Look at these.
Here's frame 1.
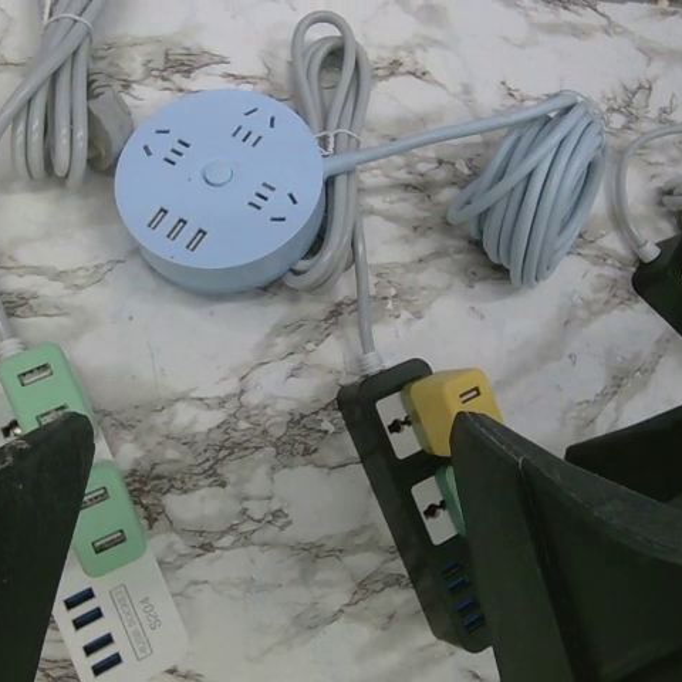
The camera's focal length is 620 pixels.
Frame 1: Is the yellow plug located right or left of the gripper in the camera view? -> Right.
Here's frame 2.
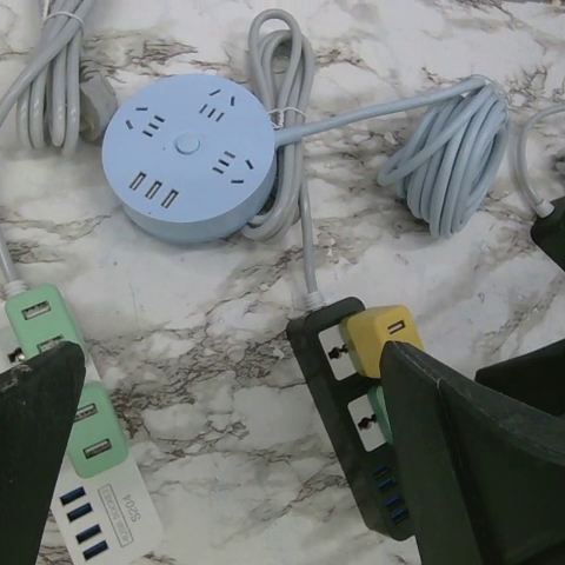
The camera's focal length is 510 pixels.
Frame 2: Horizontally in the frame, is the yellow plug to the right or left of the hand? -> Right.
